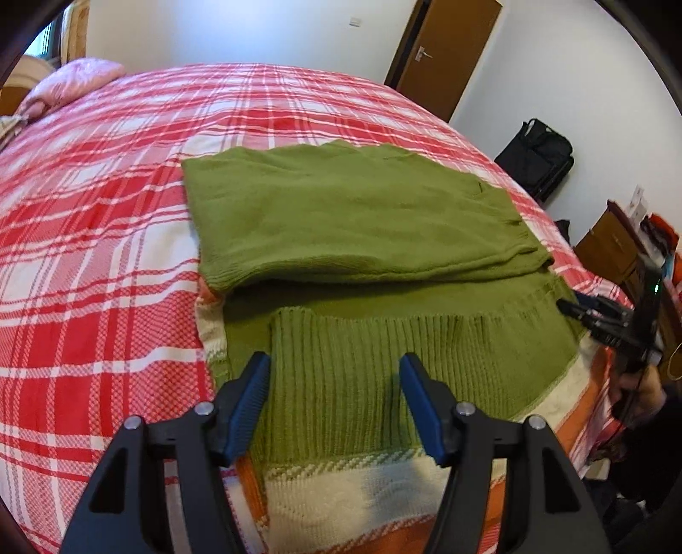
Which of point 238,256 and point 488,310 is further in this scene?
point 488,310

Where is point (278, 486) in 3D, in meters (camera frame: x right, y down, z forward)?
(-0.023, 0.079, 0.084)

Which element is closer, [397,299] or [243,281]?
[243,281]

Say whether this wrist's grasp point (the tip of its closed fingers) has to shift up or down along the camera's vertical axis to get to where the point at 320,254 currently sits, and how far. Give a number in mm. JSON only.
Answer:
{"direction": "up", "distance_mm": 55}

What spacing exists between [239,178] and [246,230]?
6.4 centimetres

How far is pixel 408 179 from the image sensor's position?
26.8 centimetres

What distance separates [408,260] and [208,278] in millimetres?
124

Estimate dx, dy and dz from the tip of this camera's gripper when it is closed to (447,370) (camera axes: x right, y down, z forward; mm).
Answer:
(64, 10, 5)

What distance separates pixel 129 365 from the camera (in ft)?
0.315

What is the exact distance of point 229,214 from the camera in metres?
0.153

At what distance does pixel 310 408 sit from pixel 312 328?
41mm

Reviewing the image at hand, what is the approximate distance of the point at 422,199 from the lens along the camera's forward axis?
237mm

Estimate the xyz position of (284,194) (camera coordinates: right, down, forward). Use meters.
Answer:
(-0.035, -0.070, 0.177)

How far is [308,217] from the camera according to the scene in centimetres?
17.2

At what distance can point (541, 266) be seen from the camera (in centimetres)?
25.4

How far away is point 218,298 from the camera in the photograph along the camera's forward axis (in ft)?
0.379

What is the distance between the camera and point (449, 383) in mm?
132

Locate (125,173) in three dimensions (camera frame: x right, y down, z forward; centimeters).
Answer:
(-21.4, -12.1, 18.4)

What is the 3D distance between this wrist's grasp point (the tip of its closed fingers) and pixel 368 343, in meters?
0.020

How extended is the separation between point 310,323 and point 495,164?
674mm

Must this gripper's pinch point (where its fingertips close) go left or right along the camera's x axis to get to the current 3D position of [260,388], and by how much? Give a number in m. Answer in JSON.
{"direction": "left", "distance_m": 0.029}

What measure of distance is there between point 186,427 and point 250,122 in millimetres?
359

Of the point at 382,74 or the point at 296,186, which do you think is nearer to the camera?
the point at 296,186

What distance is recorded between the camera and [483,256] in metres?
0.206

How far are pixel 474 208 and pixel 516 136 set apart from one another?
2.110m

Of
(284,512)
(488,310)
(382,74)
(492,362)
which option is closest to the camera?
(284,512)

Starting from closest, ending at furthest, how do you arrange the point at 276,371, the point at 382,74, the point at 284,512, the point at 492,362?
the point at 284,512 < the point at 276,371 < the point at 492,362 < the point at 382,74
